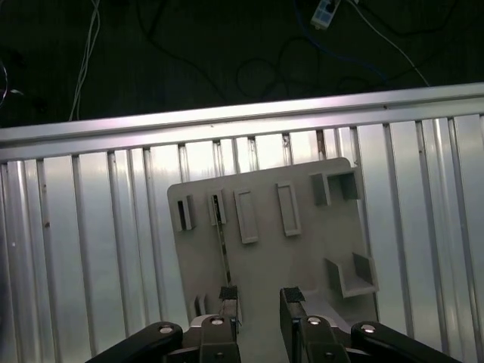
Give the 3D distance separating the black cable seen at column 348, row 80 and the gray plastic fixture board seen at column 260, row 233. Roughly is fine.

108 centimeters.

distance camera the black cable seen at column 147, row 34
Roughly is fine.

118 centimeters.

